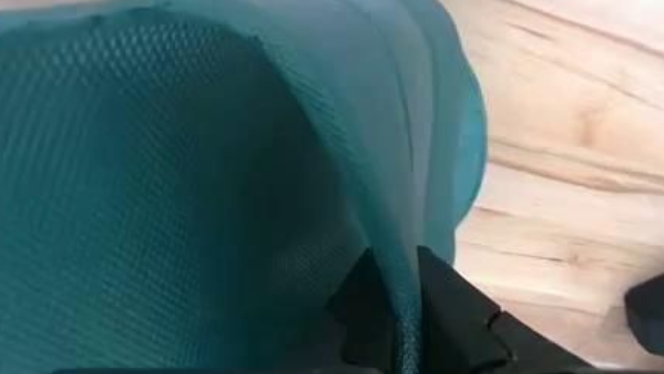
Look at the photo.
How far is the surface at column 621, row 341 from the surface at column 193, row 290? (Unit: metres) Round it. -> 0.30 metres.
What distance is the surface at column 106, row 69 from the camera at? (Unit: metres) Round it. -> 0.09 metres.
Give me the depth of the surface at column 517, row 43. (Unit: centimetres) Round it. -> 22 centimetres.
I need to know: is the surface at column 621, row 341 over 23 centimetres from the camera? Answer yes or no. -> Yes.
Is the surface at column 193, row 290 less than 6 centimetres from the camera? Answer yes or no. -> No.
